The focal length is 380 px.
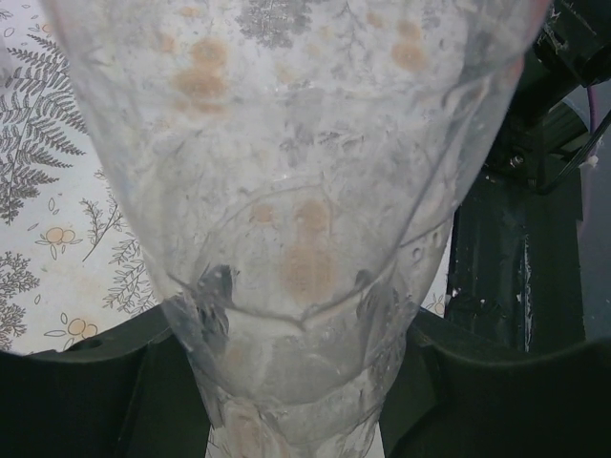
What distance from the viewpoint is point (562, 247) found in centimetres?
32.9

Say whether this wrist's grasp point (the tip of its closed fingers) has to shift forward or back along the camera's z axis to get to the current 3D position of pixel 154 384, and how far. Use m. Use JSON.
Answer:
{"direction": "back", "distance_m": 0.076}

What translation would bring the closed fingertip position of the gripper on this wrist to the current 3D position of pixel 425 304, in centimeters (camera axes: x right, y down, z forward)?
(9.5, 3.5, 12.5)

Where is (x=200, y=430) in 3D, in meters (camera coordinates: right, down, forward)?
(-0.028, 0.057, 0.106)

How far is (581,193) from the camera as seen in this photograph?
0.36 metres

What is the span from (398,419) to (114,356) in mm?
66

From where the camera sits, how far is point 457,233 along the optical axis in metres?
0.31

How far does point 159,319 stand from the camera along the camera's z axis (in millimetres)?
95

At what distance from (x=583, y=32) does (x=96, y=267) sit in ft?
1.25

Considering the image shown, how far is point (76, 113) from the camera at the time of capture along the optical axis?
0.27 m

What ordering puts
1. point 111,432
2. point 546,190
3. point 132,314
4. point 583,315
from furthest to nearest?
point 546,190 → point 583,315 → point 132,314 → point 111,432

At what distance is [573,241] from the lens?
13.17 inches

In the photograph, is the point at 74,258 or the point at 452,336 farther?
the point at 74,258

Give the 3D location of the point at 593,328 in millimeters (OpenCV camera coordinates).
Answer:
(243, 79, 304)

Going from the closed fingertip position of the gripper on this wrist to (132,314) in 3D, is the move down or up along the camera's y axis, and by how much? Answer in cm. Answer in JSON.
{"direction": "down", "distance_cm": 3.2}

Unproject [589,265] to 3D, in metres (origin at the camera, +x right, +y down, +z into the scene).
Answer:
(0.260, 0.030, 0.329)

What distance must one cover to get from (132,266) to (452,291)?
231mm

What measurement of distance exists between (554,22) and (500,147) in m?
0.10

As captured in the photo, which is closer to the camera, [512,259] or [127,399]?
[127,399]

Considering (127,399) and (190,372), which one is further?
(190,372)

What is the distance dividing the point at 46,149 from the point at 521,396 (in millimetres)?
298

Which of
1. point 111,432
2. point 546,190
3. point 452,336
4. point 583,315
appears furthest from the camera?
point 546,190

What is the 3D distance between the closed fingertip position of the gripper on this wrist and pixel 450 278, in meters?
0.19

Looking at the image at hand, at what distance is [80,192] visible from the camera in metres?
0.25

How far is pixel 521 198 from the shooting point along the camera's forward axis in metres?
0.34

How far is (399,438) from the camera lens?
0.286 ft

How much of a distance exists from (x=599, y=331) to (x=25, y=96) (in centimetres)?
47.9
